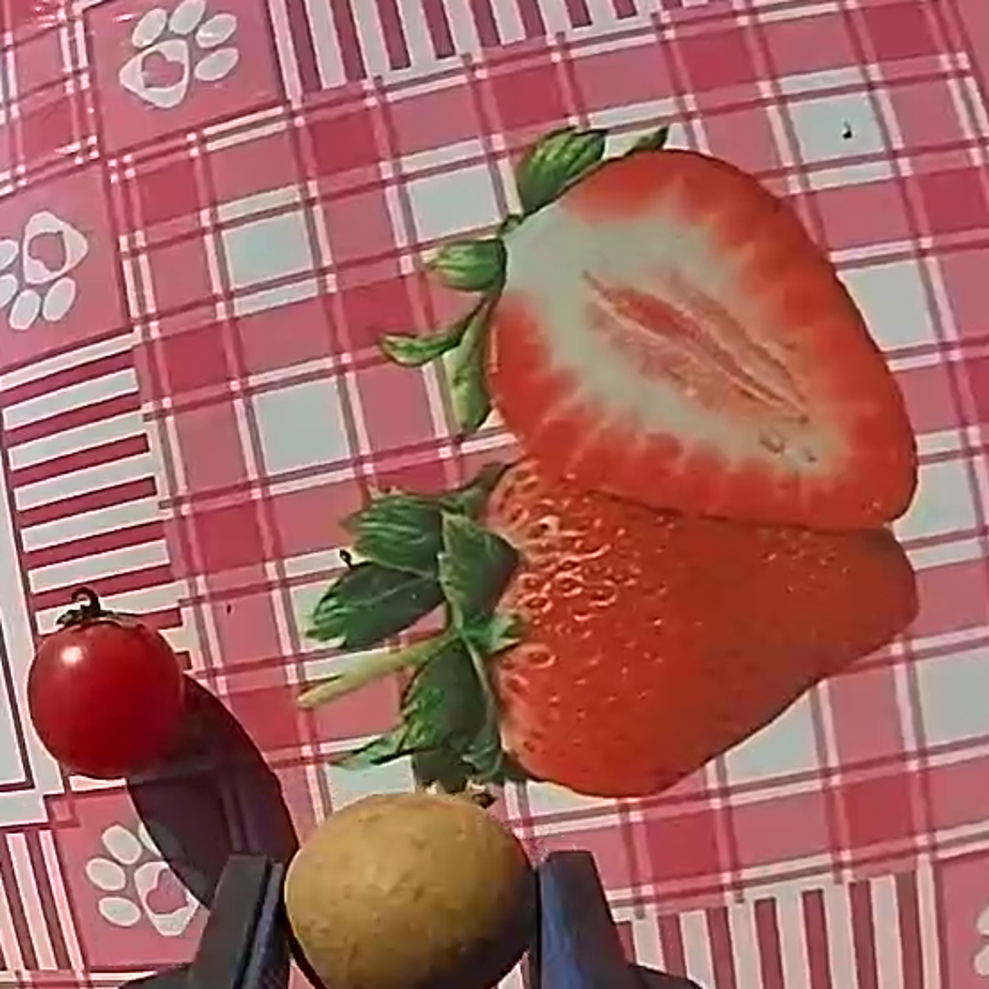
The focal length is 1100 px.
Query: If the image is covered over from the bottom upward, is the red cherry tomato at pixel (106,678) hidden before the tan round fruit at pixel (405,896)?
Result: No.
Query: A list of the two items meant to run from right to left was accidentally written left to right. Which item heads that mistaken list, the tan round fruit at pixel (405,896) or the red cherry tomato at pixel (106,678)?
Result: The red cherry tomato.
Query: From the camera's angle, does the tan round fruit at pixel (405,896) head right if it's pushed at the red cherry tomato at pixel (106,678)?
Result: No.
